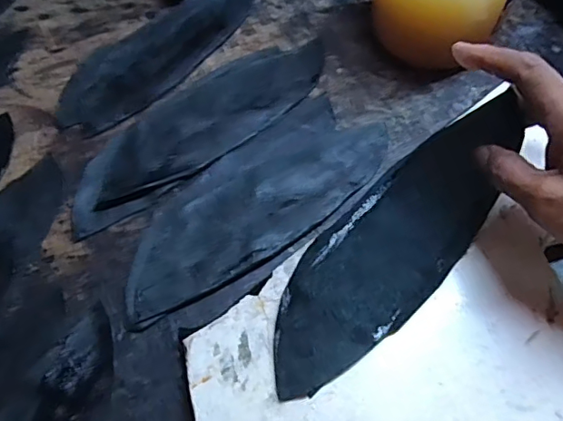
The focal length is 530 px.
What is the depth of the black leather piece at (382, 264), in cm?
30.4
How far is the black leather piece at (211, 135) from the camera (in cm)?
40.3
